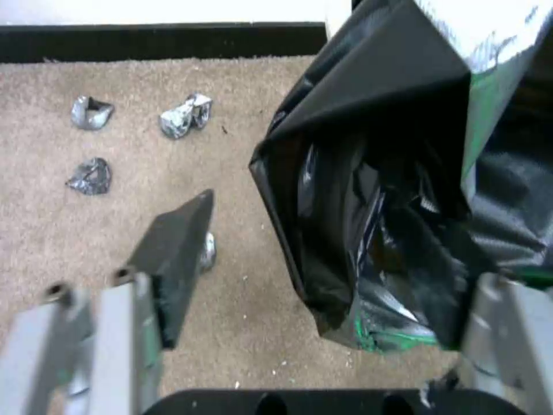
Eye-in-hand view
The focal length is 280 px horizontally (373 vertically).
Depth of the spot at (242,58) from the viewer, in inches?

About 22 in.

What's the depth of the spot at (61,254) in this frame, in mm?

About 391 mm.

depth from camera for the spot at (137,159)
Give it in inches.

About 18 in.

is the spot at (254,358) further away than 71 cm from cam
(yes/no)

No.

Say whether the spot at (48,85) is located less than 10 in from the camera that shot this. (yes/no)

No.

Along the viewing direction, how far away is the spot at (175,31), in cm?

About 52 cm.

